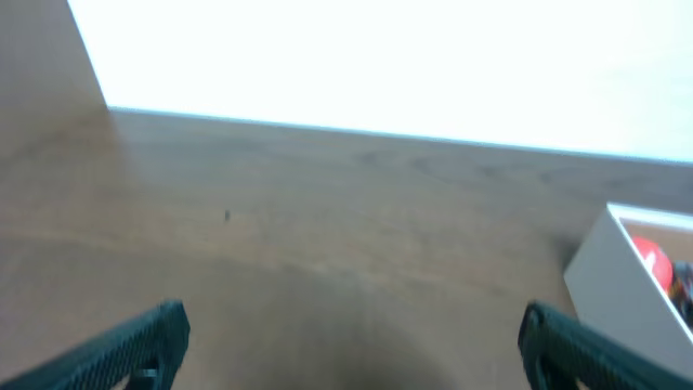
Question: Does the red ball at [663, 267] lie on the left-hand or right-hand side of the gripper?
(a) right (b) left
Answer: (a)

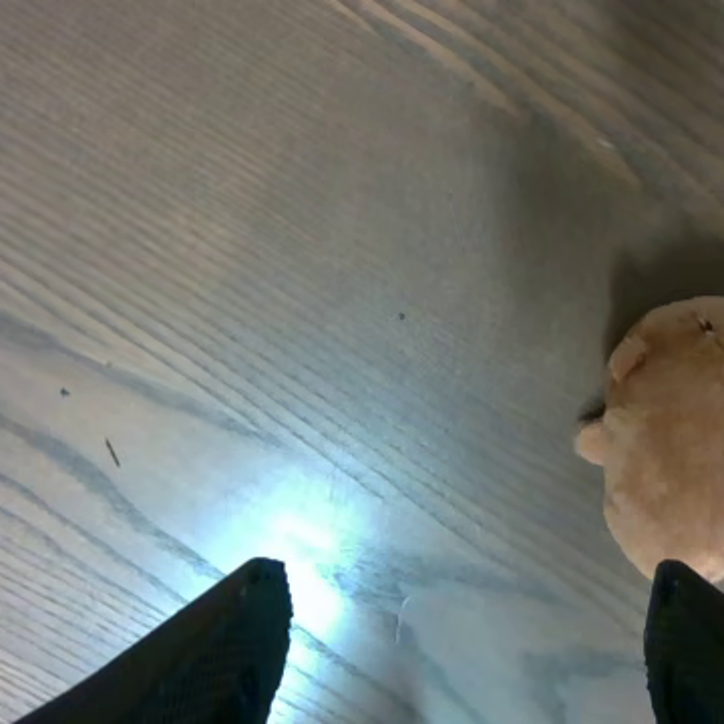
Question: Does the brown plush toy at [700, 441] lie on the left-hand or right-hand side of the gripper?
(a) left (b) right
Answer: (b)

